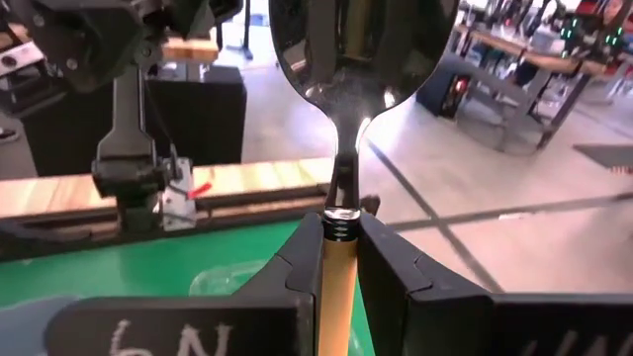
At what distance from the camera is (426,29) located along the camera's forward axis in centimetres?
10.2

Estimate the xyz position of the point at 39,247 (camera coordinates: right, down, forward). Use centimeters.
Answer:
(-38.3, 10.0, 44.4)

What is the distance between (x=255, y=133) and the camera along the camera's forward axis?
249.7 cm

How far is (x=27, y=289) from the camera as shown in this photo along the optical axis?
1.344ft

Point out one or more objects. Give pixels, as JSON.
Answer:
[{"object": "orange-handled spoon", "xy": [341, 130]}]

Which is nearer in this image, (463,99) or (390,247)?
(390,247)

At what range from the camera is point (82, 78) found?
0.620 feet

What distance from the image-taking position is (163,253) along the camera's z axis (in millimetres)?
489

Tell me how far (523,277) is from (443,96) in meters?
1.981

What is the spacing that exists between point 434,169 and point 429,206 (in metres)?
0.490

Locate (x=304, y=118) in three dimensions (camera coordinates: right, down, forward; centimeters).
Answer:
(-9.1, -51.3, 285.9)

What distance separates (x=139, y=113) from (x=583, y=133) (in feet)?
14.763

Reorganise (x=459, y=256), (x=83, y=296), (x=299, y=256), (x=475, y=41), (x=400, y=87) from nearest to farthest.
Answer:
(x=299, y=256)
(x=400, y=87)
(x=83, y=296)
(x=459, y=256)
(x=475, y=41)

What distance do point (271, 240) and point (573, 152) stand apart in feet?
12.110

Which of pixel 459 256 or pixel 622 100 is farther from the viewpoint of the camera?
pixel 622 100

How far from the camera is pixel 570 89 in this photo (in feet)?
10.096

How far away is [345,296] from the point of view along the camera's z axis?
0.332 ft

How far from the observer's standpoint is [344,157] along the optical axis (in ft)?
0.345
